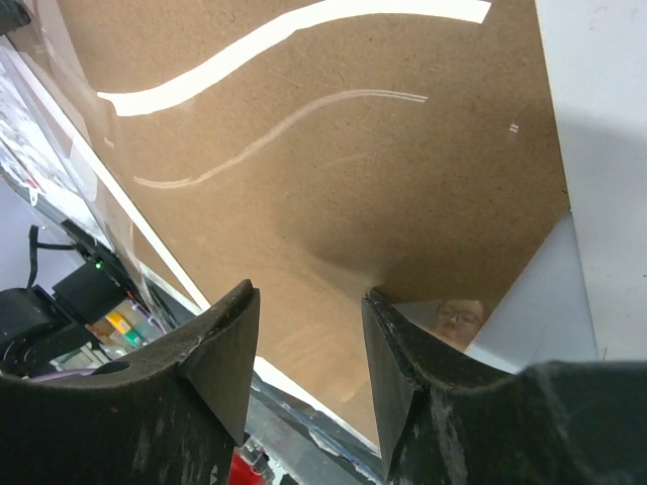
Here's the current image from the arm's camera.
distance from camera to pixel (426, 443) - 6 centimetres.
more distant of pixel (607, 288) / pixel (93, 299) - Pixel (93, 299).
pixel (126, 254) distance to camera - 39 centimetres.
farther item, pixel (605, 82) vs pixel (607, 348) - Pixel (607, 348).
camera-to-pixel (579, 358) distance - 11 centimetres.
